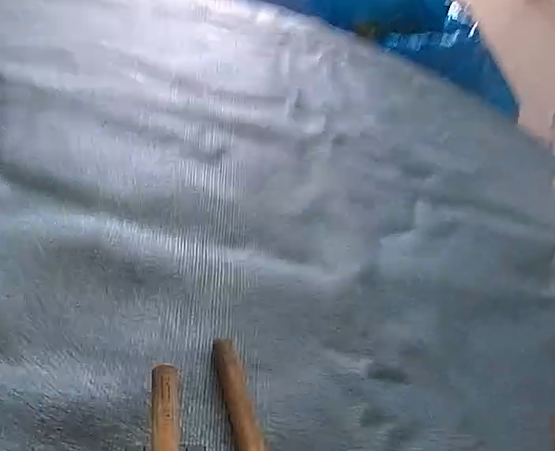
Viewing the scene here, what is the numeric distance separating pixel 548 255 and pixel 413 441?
0.227m

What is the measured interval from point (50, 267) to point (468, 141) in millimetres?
357

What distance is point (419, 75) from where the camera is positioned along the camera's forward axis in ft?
1.531

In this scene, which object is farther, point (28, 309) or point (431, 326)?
point (431, 326)

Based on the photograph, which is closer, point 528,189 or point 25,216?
point 25,216

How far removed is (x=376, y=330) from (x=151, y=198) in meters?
0.109

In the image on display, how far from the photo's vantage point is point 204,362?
0.156 meters

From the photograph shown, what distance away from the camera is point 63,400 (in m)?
0.127

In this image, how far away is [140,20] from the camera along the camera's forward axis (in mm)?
331

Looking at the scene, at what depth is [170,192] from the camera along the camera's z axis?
0.207 metres

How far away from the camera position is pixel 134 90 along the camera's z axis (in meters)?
0.256

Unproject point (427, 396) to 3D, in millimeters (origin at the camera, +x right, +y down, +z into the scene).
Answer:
(65, 66, 187)

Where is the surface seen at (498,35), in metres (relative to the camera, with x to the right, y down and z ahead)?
(0.486, -0.424, 0.914)

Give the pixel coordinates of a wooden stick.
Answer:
[165, 408]

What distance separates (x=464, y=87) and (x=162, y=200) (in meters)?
0.486

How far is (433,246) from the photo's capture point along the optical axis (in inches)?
10.22

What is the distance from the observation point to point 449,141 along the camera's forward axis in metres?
0.376

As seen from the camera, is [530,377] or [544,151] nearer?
[530,377]
